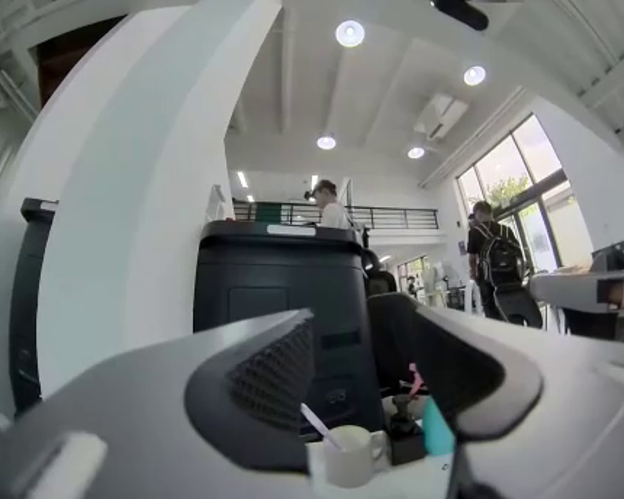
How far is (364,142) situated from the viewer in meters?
6.180

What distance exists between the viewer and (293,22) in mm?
3077

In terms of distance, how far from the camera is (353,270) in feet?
2.287

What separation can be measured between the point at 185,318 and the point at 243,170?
21.816 feet

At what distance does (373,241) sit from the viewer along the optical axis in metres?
6.159

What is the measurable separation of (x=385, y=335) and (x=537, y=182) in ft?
17.838

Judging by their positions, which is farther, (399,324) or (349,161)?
(349,161)

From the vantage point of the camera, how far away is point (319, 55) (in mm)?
3768

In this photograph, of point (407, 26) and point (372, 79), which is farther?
point (372, 79)

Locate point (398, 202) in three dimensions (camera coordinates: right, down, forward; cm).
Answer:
(273.0, -147.0, 647.2)

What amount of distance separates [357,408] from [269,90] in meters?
6.333

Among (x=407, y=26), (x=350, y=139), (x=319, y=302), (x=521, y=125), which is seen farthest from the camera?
(x=350, y=139)

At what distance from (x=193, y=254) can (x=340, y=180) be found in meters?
6.516

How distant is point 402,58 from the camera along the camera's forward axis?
3314 millimetres

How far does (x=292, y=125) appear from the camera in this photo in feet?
19.378

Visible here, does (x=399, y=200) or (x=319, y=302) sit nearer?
(x=319, y=302)

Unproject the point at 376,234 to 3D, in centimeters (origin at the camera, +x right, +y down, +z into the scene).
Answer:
(186.9, -41.7, 620.1)

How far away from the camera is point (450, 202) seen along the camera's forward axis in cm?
574.7

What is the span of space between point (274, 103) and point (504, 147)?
6405 millimetres

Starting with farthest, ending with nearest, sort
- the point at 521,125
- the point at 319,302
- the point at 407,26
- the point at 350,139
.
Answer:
the point at 350,139 > the point at 521,125 > the point at 407,26 > the point at 319,302

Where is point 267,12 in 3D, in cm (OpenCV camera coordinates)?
(-27.1, -101.0, 64.2)

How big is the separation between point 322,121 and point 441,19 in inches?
214.09

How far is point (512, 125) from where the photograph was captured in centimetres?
335.2
